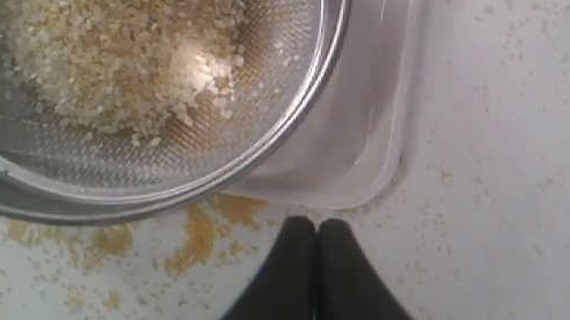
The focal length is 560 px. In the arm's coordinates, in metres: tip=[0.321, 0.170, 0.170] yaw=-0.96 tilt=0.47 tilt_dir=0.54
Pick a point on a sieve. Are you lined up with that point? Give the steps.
Sieve: at (22, 146)
Where the gripper would land: (304, 235)
Error right in the picture ≈ -0.131 m
Error up in the picture ≈ 0.042 m
Picture right, in the arm's axes = (cos(yaw), sin(yaw)) = (cos(-0.96), sin(-0.96)) = (0.574, -0.819)
Picture up, in the arm's axes = (-sin(yaw), cos(yaw)) = (0.819, 0.574)
Move = error right × picture right + error up × picture up = -0.131 × (0.574, -0.819) + 0.042 × (0.819, 0.574) = (-0.041, 0.131) m
Goal = tip + move = (0.321, 0.170) + (-0.041, 0.131) = (0.280, 0.301) m
Distance to move = √((-0.041)² + 0.131²) = 0.137 m
Lined up (within 0.02 m)? 0.137 ≥ 0.02, so no
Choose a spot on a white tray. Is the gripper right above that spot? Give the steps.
White tray: at (338, 162)
Where the gripper would land: (304, 235)
Error right in the picture ≈ 0.017 m
Error up in the picture ≈ 0.038 m
Picture right, in the arm's axes = (cos(yaw), sin(yaw)) = (cos(-0.96), sin(-0.96)) = (0.574, -0.819)
Picture up, in the arm's axes = (-sin(yaw), cos(yaw)) = (0.819, 0.574)
Move = error right × picture right + error up × picture up = 0.017 × (0.574, -0.819) + 0.038 × (0.819, 0.574) = (0.041, 0.008) m
Goal = tip + move = (0.321, 0.170) + (0.041, 0.008) = (0.362, 0.178) m
Distance to move = √(0.041² + 0.008²) = 0.042 m
Lined up (within 0.02 m)? 0.042 ≥ 0.02, so no
